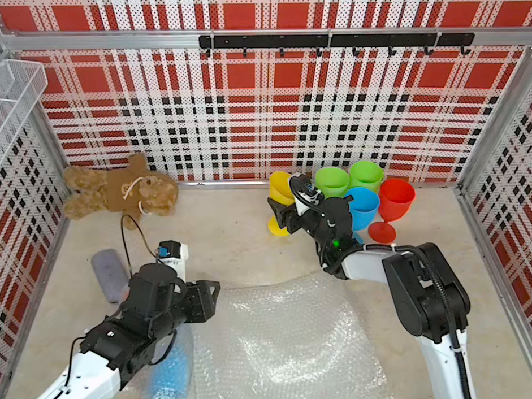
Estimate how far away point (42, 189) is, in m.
1.125
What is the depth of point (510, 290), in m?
1.064
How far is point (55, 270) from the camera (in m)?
1.055
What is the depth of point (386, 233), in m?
1.123
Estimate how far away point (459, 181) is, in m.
1.257
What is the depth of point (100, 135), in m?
1.141
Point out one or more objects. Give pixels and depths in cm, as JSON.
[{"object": "empty bubble wrap sheet", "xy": [295, 354], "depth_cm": 86.9}, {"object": "red glass in bubble wrap", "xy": [396, 200], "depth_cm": 98.0}, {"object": "brown teddy bear", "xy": [132, 191], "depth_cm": 111.3}, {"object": "black hook rail", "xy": [355, 41], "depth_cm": 89.8}, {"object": "blue glass in bubble wrap", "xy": [168, 381], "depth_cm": 78.7}, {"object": "purple glass in bubble wrap", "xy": [107, 261], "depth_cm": 104.3}]
